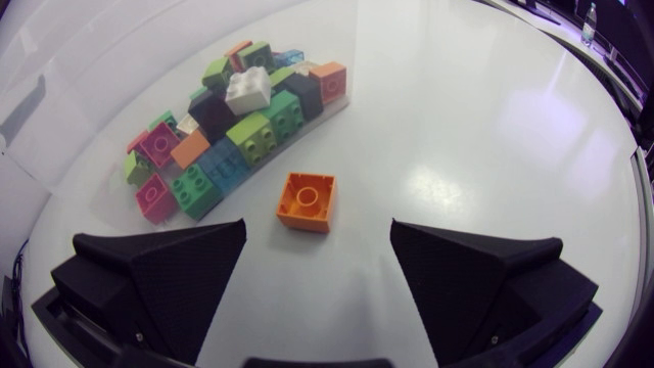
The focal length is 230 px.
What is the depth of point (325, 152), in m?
0.19
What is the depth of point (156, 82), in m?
0.09
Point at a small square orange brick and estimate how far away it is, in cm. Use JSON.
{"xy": [306, 200], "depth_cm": 14.7}
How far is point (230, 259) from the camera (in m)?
0.09
